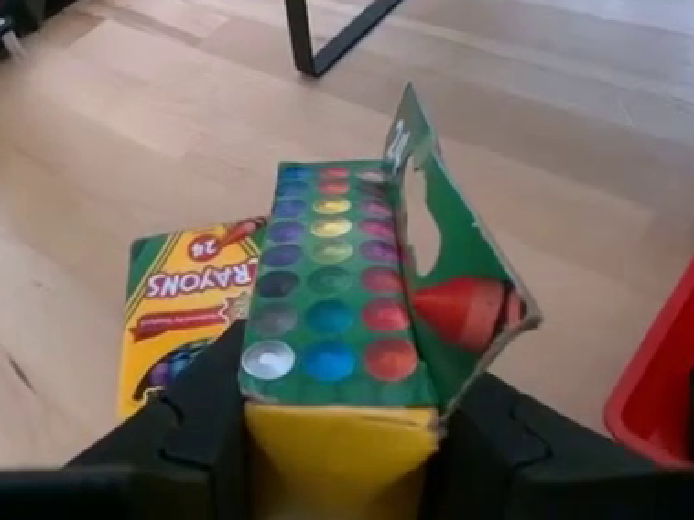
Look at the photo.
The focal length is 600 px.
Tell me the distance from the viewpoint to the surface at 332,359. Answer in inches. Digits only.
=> 3.2
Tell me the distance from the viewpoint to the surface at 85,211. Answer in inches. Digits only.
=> 13.1
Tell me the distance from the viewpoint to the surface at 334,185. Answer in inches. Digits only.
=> 4.9
